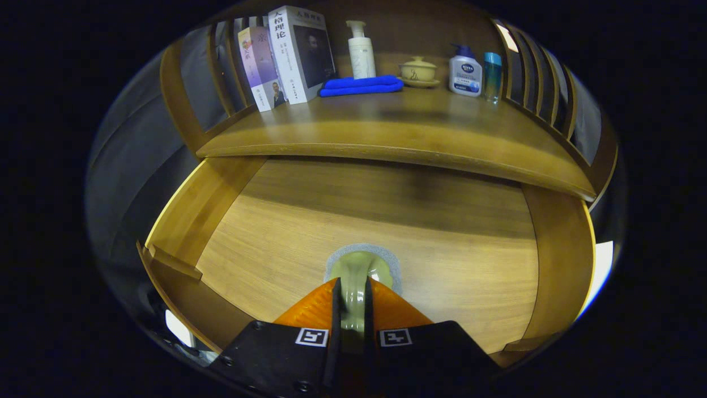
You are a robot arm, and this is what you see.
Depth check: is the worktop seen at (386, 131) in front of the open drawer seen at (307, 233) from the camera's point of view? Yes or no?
Yes.
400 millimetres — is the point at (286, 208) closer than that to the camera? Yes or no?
Yes.
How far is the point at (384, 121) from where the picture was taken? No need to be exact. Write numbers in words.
One hundred seventy millimetres.
